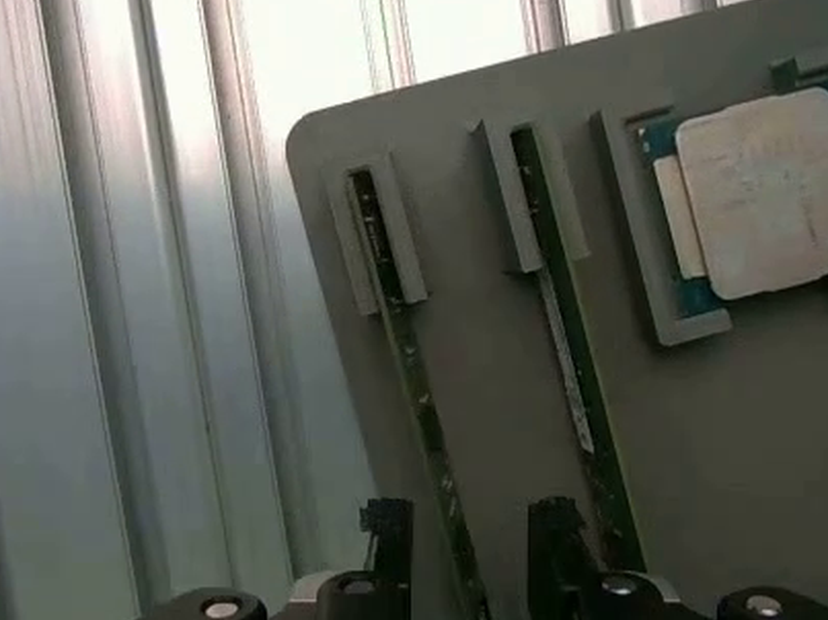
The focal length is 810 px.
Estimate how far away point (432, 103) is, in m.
0.20
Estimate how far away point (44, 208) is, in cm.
20.4
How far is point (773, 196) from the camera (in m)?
0.18
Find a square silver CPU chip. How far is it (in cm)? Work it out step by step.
Position in the image: (769, 196)
Edges: (746, 104), (791, 285)
Size in the image = √((791 - 746)² + (285 - 104)²) = 187 px
True size ≈ 4.3 cm
Depth = focal length × true size / size in the image = 810 × 4.3 / 187 = 18.6 cm
